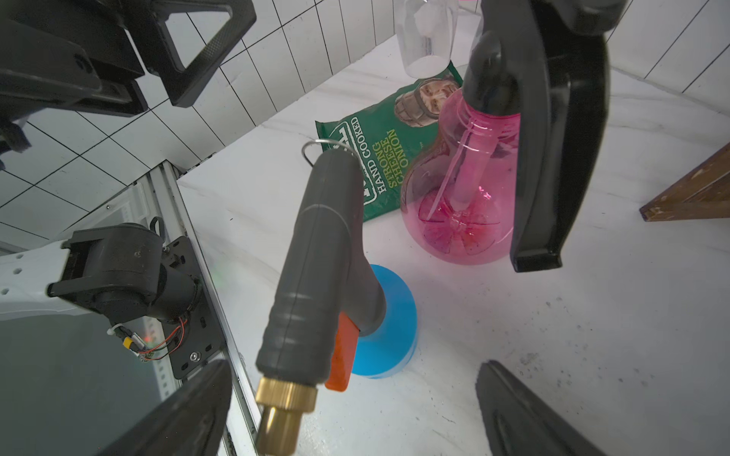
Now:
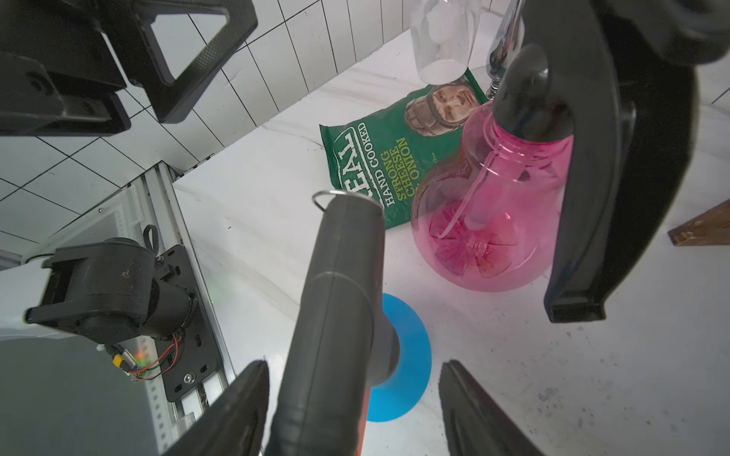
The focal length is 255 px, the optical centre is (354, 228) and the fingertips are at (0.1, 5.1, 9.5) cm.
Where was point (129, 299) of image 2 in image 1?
[140, 276]
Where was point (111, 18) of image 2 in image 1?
[132, 15]
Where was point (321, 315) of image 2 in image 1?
[309, 235]
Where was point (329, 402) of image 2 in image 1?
[314, 296]
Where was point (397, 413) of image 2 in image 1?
[383, 368]
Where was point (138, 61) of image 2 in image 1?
[155, 51]
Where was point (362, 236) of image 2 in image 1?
[344, 181]
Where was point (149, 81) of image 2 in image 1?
[164, 68]
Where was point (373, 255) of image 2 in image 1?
[352, 196]
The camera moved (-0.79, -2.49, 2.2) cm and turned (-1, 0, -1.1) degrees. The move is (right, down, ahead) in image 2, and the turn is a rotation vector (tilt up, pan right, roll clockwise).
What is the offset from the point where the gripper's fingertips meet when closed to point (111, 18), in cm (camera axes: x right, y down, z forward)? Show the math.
Match in image 1: (132, 15)
Lens distortion: small
Without the rotation = (132, 15) rotated by (1, 0, 1.1) degrees = (133, 3)
Disparity in x = 133 - 111 = 22 px
Pixels from centre = 133 - 354 = -221 px
Depth = (focal length × move right - pixels from centre × move ahead) / disparity = (255 × (-0.79) - (-221) × 2.2) / 22 = (-201.45 - (-486.2)) / 22 = 284.75 / 22 = 12.9 cm
Right of the camera ≈ -12.3 cm
Down from the camera ≈ -10.0 cm
Offset = (right, down, depth) - fingertips = (-12.3, -10.0, 12.9) - (0.1, 5.1, 9.5) = (-12.4, -15.1, 3.4) cm
Between the fingers? no
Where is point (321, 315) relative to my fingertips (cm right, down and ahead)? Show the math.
Match in image 1: (309, 235)
Lens distortion: small
Without the rotation = (309, 235) rotated by (1, 0, 1.1) degrees = (309, 230)
Disparity in y = 230 - 315 = -85 px
Pixels from centre = 230 - 228 = 2 px
Depth = (focal length × move down - pixels from centre × move ahead) / disparity = (255 × (-2.49) - 2 × 2.2) / (-85) = (-634.95 - 4.4) / (-85) = -639.35 / (-85) = 7.5 cm
Right of the camera ≈ -1.0 cm
Down from the camera ≈ 2.4 cm
Offset = (right, down, depth) - fingertips = (-1.0, 2.4, 7.5) - (0.1, 5.1, 9.5) = (-1.1, -2.7, -2.0) cm
Between the fingers? no
